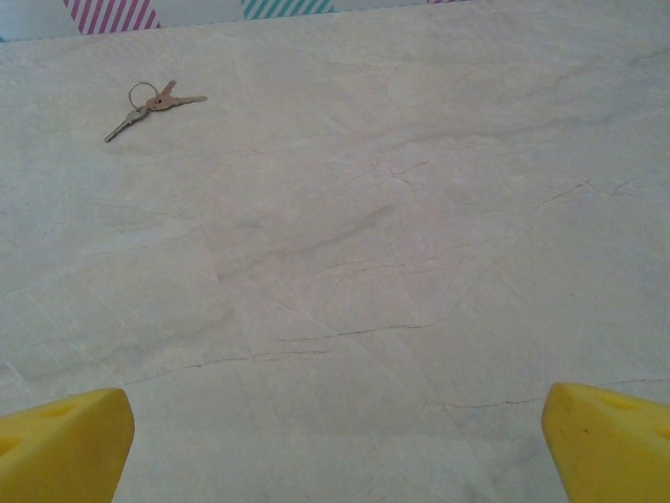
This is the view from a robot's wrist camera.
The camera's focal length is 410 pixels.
What is the direct line distance between the key @ x=153, y=104 and point x=44, y=92? Give it in meters. Answer in JSON.
Answer:
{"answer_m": 0.111}
Please tell me the depth of the key @ x=153, y=104 as seen from the camera. Give it in meters. Answer in JSON.
Answer:
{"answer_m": 0.298}
How far apart, point to point, are point x=411, y=412 and point x=441, y=410? Give it in meters. Answer in JSON.
Answer:
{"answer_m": 0.011}
What's the depth to point x=449, y=466? Give it in meters. Answer in JSON.
Answer:
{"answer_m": 0.137}
What's the camera's distance to point x=411, y=412? Give it in meters. Answer in JSON.
Answer:
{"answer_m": 0.149}
